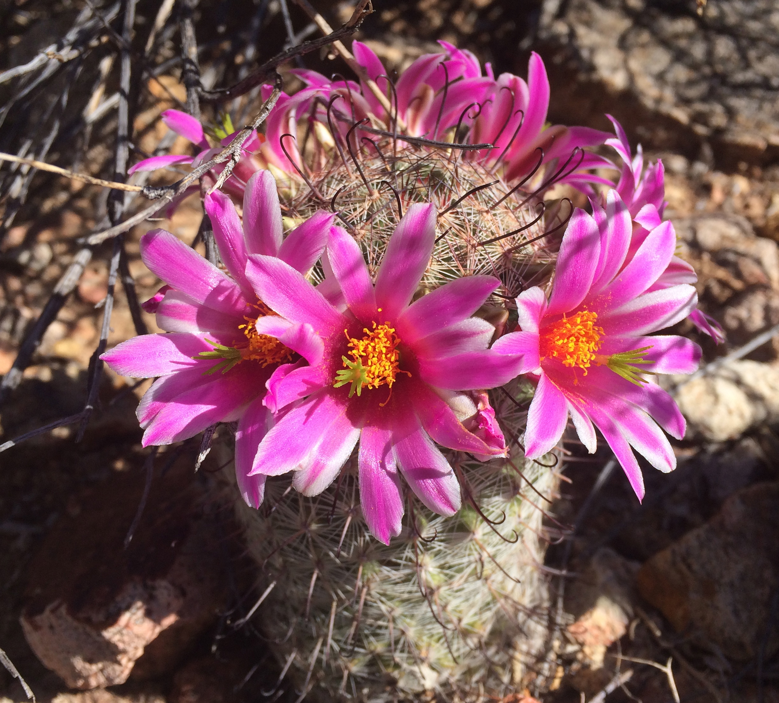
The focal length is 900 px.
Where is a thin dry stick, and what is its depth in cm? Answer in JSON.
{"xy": [192, 176], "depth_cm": 11.0}
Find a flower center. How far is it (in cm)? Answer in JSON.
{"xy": [249, 346], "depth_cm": 11.5}
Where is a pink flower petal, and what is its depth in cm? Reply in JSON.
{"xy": [379, 484], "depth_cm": 10.7}
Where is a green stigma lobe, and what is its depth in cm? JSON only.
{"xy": [630, 364], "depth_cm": 11.8}
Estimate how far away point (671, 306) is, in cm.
11.6
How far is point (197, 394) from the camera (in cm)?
11.3
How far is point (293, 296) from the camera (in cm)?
10.6
